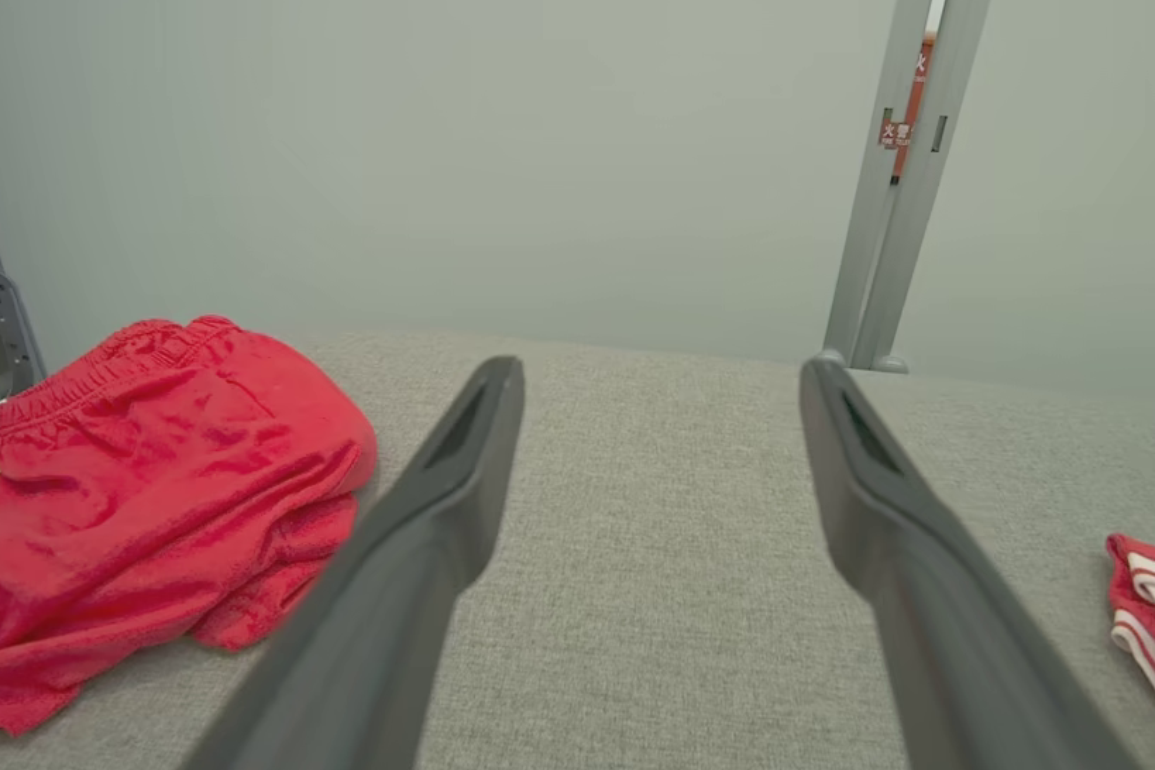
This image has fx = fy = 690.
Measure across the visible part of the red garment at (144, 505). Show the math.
Real span ≈ 19.6 cm
Edges: (6, 728), (253, 332)
Apparent span = √((253 - 6)² + (728 - 332)²) = 467 px
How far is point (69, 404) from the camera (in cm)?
30.8
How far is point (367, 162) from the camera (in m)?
0.71
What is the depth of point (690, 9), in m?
0.62
